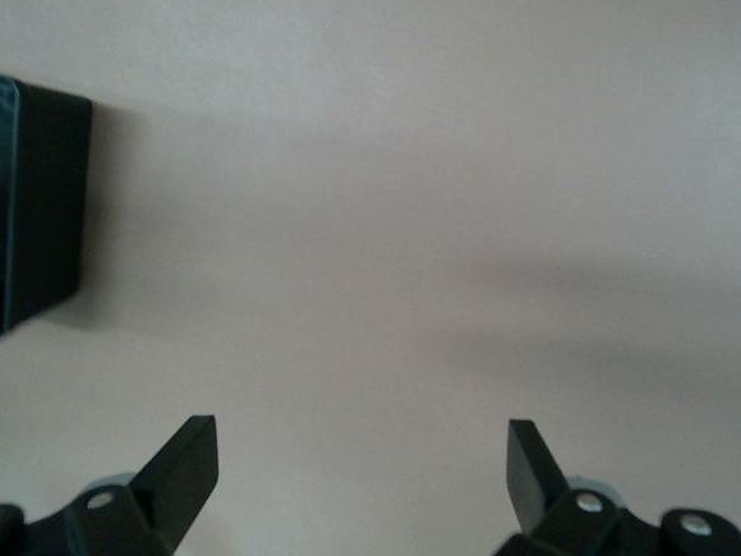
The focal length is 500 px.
For a student exercise: find the displacement, in the gripper frame, from the fingertips to the box @ (35, 197).
Left 12.6 in, up 3.0 in and forward 11.7 in.
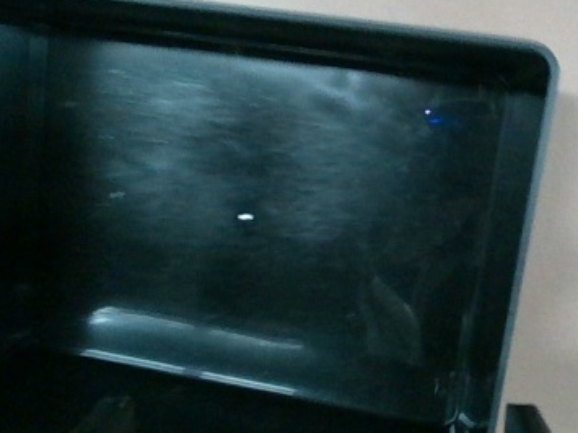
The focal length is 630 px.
For a student exercise: find the displacement, in the gripper frame, from the fingertips to the box @ (215, 220).
Left 3.1 in, up 0.6 in and forward 8.6 in.
